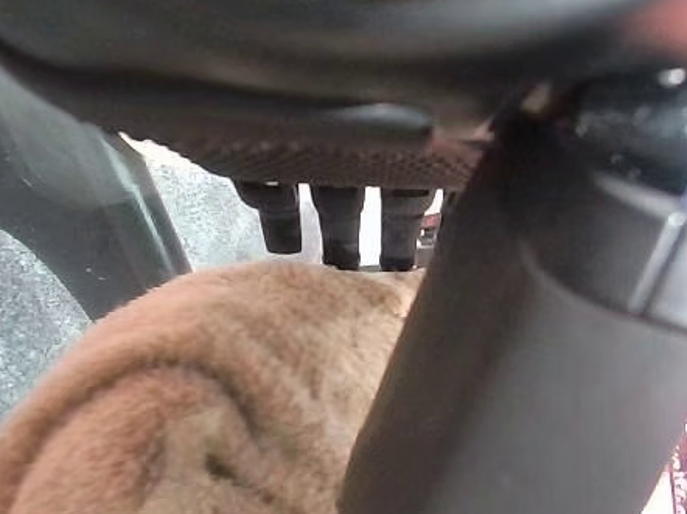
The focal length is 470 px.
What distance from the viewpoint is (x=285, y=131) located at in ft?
0.220

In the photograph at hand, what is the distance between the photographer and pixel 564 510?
63mm

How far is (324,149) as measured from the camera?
0.236ft

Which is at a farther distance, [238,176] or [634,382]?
[238,176]

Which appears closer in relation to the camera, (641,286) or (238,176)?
(641,286)

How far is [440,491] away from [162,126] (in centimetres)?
6.6

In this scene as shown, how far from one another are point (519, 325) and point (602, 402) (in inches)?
0.59

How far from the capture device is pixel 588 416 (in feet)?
0.195

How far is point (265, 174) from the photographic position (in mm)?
89

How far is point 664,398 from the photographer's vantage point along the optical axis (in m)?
0.059

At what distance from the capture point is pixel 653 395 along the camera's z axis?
5.9cm

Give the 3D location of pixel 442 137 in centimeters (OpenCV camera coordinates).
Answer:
(1.3, -1.6, 6.5)

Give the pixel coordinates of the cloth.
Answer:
(160,475)

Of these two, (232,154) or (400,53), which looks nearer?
(400,53)

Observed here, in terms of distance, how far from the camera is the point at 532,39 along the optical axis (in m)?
0.051

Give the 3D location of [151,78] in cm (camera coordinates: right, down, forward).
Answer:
(-2.4, -2.3, 6.5)
